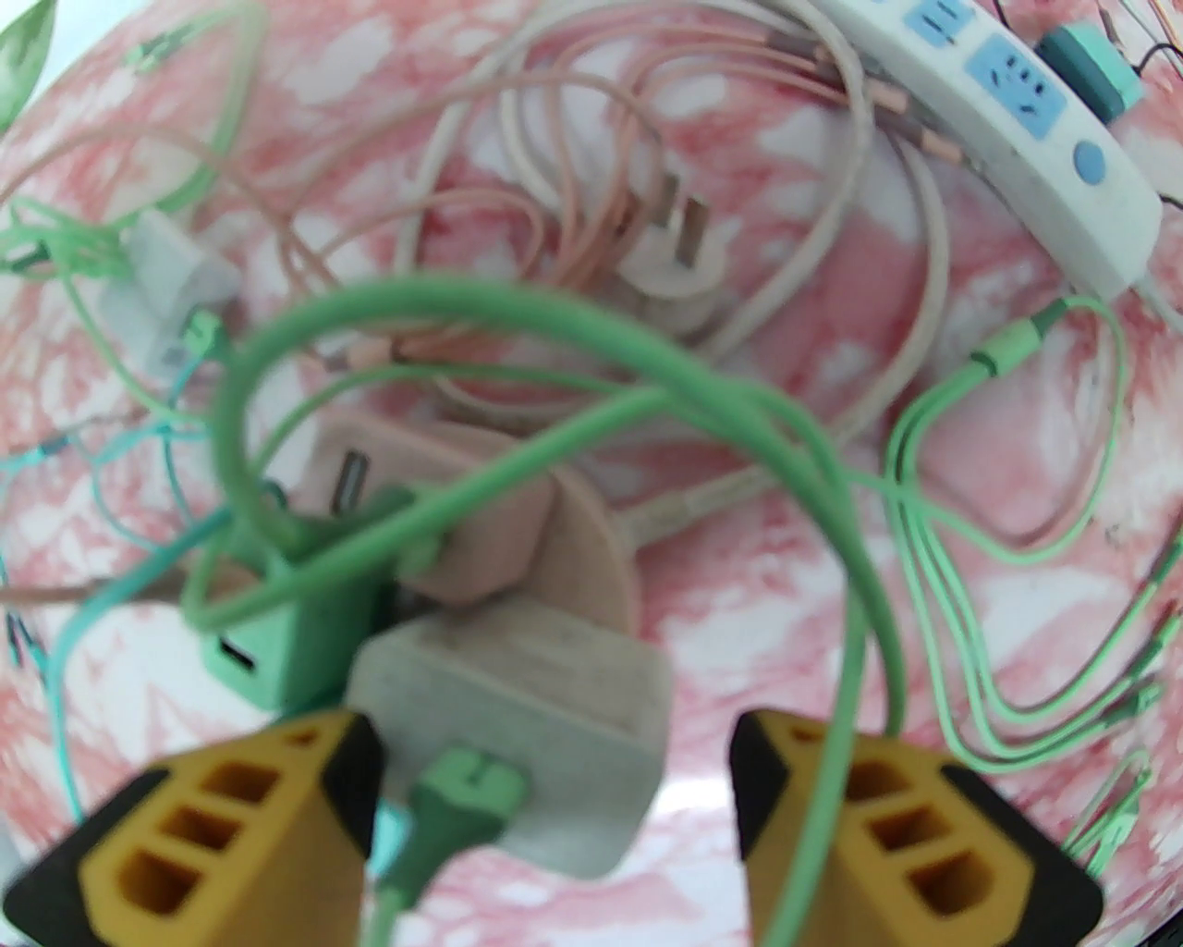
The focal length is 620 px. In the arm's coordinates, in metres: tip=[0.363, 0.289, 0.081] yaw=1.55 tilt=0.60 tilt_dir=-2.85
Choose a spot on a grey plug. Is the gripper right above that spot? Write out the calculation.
Grey plug: at (544, 713)
Where the gripper would land: (569, 755)
Gap right in the image ≈ -0.003 m
Gap up in the image ≈ 0.009 m
Image right, in the arm's axes = (cos(yaw), sin(yaw)) = (cos(1.55), sin(1.55)) = (0.021, 1.000)
Image up, in the arm's axes = (-sin(yaw), cos(yaw)) = (-1.000, 0.021)
Move = gap right · image right + gap up · image up = -0.003 · (0.021, 1.000) + 0.009 · (-1.000, 0.021) = (-0.009, -0.003) m
Goal = tip + move = (0.363, 0.289) + (-0.009, -0.003) = (0.354, 0.286) m
Length of the move = √((-0.009)² + (-0.003)²) = 0.009 m
Lined up (within 0.02 m)? 0.009 < 0.02, so yes
